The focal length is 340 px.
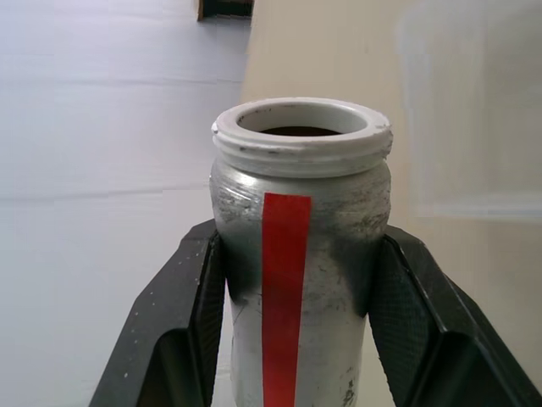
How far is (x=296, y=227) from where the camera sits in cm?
6.7

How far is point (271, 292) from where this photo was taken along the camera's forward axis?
7.7cm

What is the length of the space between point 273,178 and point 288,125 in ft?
0.09

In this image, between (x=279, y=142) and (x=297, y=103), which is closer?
(x=279, y=142)

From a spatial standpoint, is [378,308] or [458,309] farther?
[378,308]

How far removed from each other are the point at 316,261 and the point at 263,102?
42mm

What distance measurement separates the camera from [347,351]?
3.58 inches

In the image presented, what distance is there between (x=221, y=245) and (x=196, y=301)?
0.065 feet

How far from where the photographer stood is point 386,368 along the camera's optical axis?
76 millimetres

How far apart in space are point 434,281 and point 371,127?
34 mm

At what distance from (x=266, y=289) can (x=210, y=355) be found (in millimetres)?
18

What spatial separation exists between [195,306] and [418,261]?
46 mm

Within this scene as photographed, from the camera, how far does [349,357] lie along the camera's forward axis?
0.09 metres

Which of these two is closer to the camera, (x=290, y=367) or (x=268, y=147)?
(x=268, y=147)

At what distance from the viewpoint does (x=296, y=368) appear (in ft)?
0.28

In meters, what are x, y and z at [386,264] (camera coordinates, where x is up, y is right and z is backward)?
(-0.014, 0.027, -0.077)

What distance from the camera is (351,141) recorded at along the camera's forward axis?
0.06m

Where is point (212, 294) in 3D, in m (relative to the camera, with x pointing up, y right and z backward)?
(-0.019, -0.012, -0.070)

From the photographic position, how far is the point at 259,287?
77mm

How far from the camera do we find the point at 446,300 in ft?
0.20

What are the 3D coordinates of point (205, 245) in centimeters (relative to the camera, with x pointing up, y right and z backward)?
(-0.9, -1.4, -7.4)
